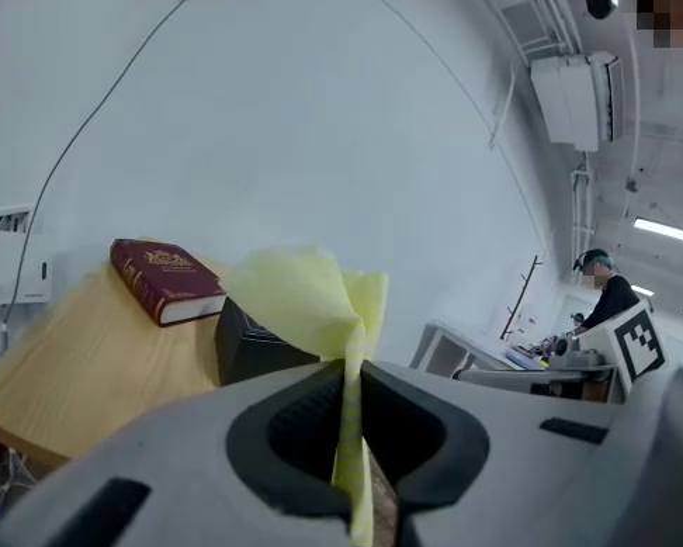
The distance of the cloth located at x=308, y=308 from the box located at x=252, y=340 is about 14 centimetres.
The vector from the surface at x=304, y=423 to the surface at x=218, y=80 has a length of 87 centimetres.
The estimated depth of the cloth located at x=308, y=308 from the camera is 11 centimetres.
The surface at x=461, y=298 and the surface at x=495, y=398 sit about 159 centimetres from each other.
Going straight from the surface at x=315, y=131 to the surface at x=191, y=385 covers 80 centimetres.
